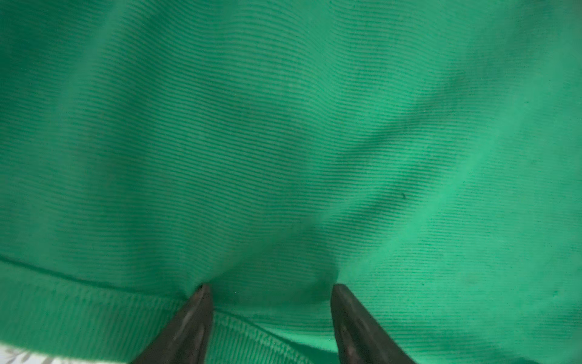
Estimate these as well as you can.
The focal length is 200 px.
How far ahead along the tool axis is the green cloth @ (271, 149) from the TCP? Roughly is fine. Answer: 2 cm
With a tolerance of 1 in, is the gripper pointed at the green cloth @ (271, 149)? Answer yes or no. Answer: no
